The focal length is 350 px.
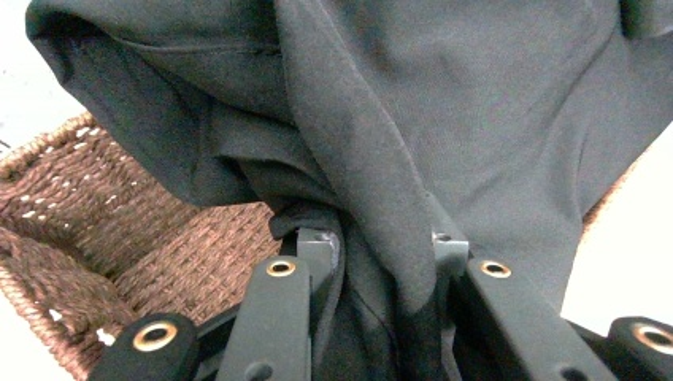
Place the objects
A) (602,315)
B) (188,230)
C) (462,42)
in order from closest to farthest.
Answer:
(462,42)
(188,230)
(602,315)

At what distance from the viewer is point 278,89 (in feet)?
0.274

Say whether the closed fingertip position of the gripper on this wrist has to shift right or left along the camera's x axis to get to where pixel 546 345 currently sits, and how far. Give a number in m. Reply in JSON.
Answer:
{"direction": "right", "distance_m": 0.021}

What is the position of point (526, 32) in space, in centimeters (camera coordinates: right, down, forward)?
(7.9, -6.6, 14.3)

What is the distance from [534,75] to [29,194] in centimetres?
27.4

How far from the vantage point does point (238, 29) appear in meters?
0.079

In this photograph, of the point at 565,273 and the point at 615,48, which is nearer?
the point at 565,273

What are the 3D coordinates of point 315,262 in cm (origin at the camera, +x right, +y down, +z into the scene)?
(-0.5, 1.7, 8.0)

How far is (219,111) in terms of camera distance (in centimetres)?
9.0

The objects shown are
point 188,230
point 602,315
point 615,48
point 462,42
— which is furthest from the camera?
point 602,315

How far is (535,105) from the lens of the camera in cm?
14.7

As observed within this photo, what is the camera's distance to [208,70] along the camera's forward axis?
81 millimetres

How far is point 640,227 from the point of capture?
40.2 cm

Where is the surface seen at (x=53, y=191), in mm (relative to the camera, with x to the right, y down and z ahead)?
(-176, 0, 212)

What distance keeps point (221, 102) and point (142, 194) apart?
0.240 m

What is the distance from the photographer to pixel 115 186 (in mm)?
261

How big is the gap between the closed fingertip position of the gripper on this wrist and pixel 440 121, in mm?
41

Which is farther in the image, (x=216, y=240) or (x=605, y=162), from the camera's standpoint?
(x=216, y=240)

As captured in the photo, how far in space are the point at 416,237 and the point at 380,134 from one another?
2.3cm

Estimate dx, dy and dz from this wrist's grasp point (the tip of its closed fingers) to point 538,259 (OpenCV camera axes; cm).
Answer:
(7.1, 2.0, 2.3)

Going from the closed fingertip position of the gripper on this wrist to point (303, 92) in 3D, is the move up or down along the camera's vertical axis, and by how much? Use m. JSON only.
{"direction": "up", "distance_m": 0.027}

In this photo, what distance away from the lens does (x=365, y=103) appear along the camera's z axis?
0.069 m

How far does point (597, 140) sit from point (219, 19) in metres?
0.184

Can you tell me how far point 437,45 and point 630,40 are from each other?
120 millimetres

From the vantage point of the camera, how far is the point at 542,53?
0.149 metres

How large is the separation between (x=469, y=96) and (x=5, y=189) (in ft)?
0.775
